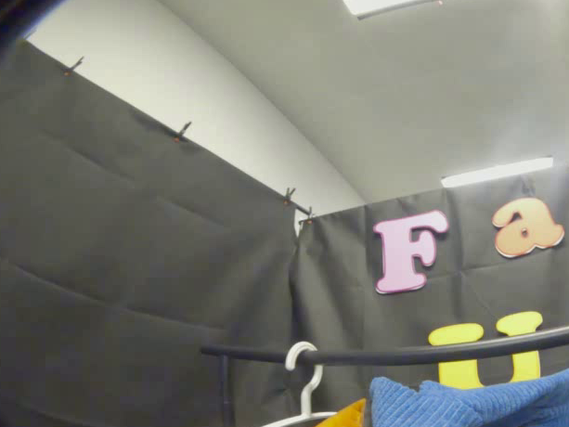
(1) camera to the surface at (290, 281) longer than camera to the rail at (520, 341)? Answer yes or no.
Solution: yes
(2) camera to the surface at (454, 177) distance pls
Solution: around 249.9 centimeters
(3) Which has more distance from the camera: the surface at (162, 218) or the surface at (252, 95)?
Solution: the surface at (252, 95)
